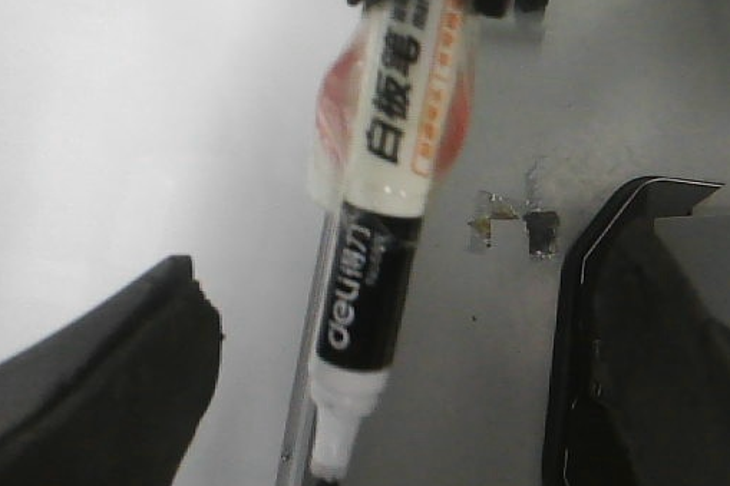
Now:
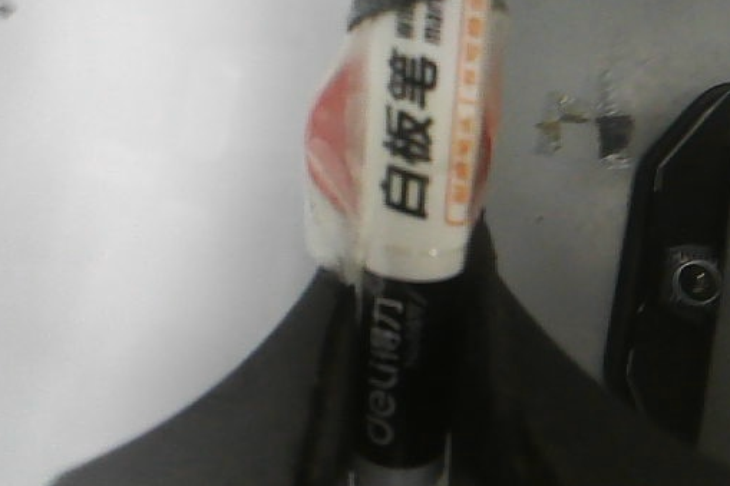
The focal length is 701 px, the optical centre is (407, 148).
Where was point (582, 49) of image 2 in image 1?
[509, 148]
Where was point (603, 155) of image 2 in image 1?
[531, 251]
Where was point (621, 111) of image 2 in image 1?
[547, 207]
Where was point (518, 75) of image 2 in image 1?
[449, 173]
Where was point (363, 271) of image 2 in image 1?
moved
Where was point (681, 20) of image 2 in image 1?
[599, 121]
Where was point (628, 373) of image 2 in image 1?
[566, 472]
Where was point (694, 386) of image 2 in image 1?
[628, 482]
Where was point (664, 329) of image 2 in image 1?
[597, 423]
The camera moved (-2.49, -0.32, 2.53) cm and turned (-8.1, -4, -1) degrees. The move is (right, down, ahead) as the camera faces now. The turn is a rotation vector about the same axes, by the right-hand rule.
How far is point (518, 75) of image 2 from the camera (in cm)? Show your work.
Same point in image 1: (449, 173)
Lens distortion: small
With the camera's turn undone = (449, 173) rotated by (8.1, 4, 1) degrees = (499, 75)
Disparity in x = 499 − 518 = -19 px
Pixels from centre = 499 − 407 = 92 px
Depth = (focal length × move right − pixels from centre × move ahead) ÷ disparity = (701 × (-2.49) − 92 × 2.53) ÷ (-19) = (-1745.49 − 232.76) ÷ (-19) = -1978.25 ÷ (-19) = 104.1 cm
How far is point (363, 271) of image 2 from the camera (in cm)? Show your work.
Same point in image 1: it moved, so can't triangulate
Depth by eye ≈ 10.5 cm
